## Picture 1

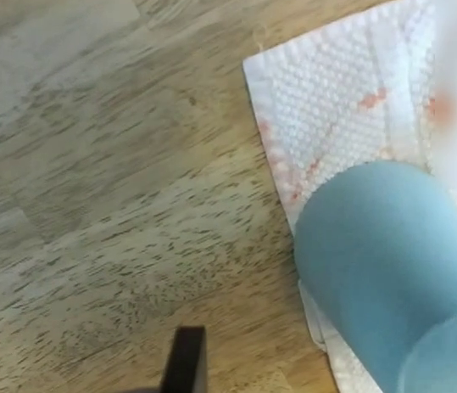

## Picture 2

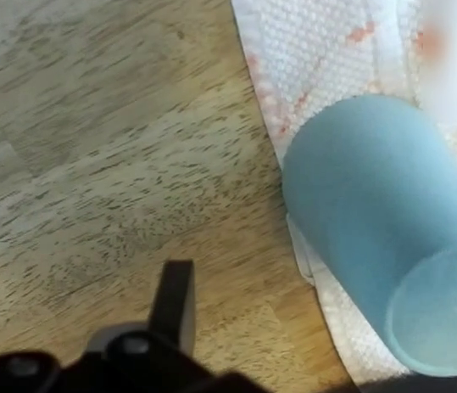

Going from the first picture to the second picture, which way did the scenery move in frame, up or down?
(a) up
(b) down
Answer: a
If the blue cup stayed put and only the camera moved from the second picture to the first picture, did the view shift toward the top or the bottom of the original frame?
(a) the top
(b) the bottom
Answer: a
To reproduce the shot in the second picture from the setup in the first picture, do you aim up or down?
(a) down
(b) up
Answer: a
